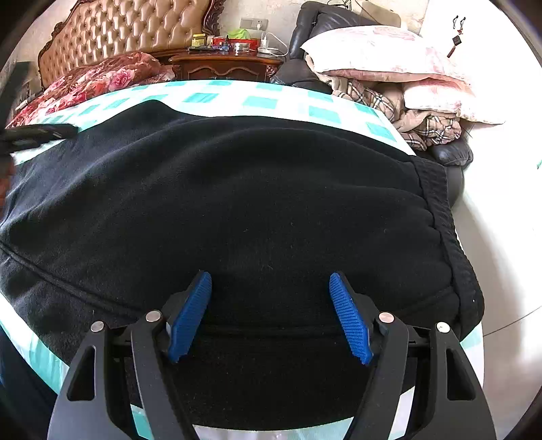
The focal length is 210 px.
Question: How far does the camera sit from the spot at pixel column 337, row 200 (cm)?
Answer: 14.6

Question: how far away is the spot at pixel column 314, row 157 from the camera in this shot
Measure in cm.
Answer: 16.6

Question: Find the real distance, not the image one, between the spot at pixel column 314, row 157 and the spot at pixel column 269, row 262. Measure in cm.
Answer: 9.7

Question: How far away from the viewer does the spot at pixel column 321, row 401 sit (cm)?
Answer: 7.5

